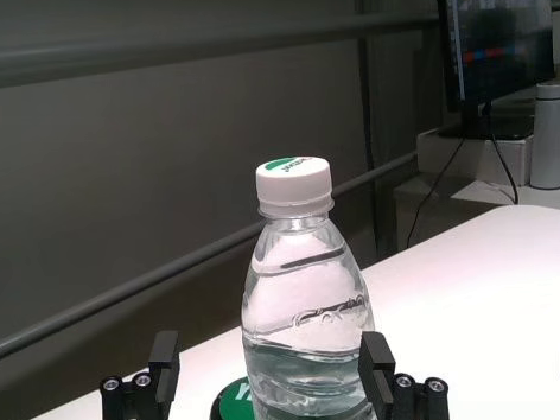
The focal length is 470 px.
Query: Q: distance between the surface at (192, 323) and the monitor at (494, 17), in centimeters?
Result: 95
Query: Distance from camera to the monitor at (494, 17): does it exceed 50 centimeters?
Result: Yes.
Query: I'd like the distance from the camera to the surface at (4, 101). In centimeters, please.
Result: 72
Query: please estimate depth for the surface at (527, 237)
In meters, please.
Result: 0.65
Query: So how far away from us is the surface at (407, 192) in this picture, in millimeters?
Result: 1152
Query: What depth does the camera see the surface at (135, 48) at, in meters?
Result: 0.65
